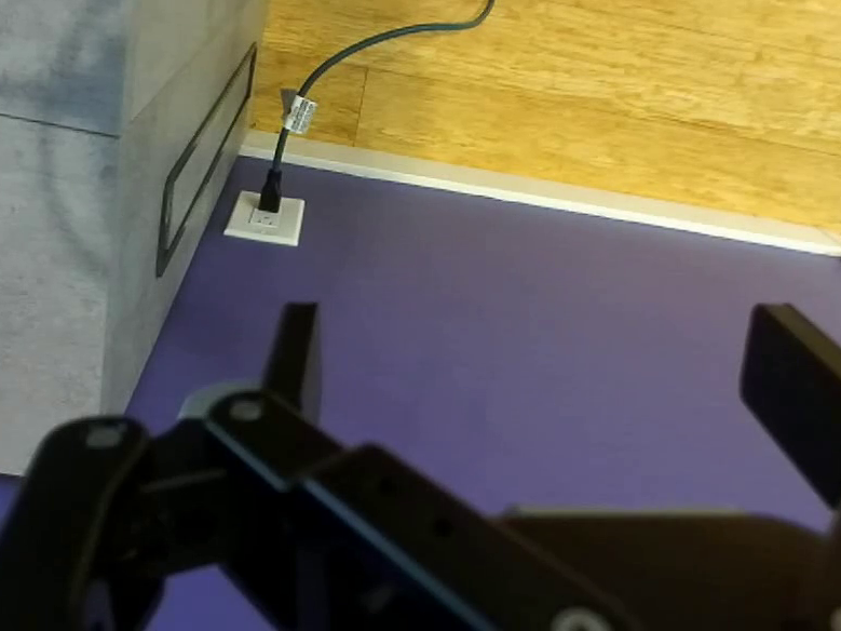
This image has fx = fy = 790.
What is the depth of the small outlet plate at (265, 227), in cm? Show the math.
True size ≈ 7.7 cm
Edge pixels: (232, 213), (301, 223)
Size in pixels = sqrt((301 - 232)^2 + (223 - 213)^2) = 70 px
Distance from the camera = focal length * true size / size in pixels = 790 * 7.7 / 70 = 86.9 cm
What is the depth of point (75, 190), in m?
0.40
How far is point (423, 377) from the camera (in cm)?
67.1
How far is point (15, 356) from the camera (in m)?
0.43
